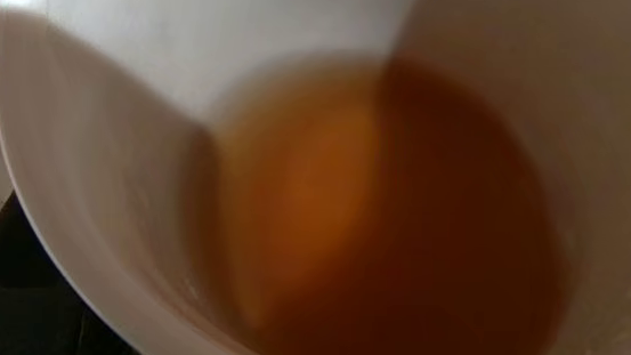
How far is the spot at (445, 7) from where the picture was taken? 0.112 meters.
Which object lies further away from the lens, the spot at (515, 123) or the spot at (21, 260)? The spot at (515, 123).
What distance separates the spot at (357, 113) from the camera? 0.126 meters.
